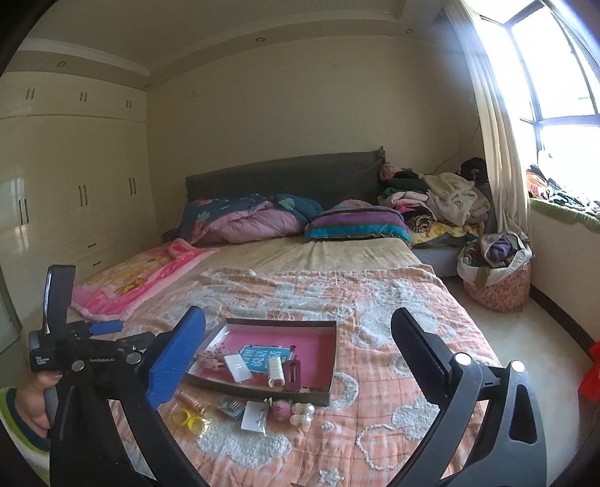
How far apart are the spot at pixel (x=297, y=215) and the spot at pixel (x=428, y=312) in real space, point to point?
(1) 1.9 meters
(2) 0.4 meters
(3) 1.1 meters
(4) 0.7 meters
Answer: 3
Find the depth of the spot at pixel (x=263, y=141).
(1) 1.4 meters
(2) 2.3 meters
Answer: 2
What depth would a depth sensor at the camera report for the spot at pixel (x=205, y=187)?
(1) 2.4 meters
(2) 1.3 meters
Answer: 1
